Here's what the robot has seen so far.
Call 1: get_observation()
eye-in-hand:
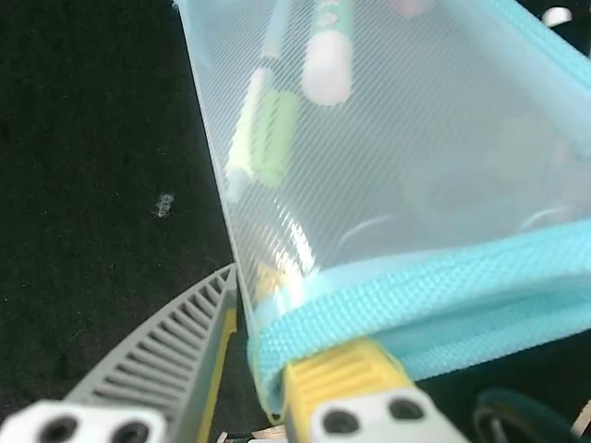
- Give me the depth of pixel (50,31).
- 235mm
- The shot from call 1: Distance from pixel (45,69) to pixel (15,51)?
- 20mm
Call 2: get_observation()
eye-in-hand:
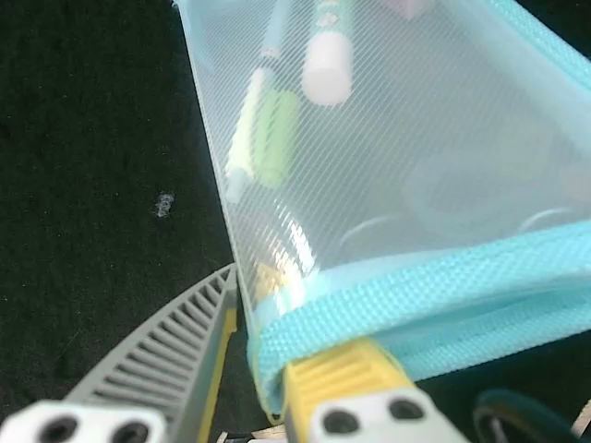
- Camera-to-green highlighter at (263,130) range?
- 179mm
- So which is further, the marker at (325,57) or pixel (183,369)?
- The marker at (325,57)
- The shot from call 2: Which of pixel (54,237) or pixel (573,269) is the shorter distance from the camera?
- Pixel (573,269)
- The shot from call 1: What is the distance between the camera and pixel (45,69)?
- 237mm
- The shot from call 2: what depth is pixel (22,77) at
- 237mm
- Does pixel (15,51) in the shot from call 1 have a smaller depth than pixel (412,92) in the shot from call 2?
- No
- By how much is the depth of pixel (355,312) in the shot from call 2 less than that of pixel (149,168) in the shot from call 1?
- 146mm
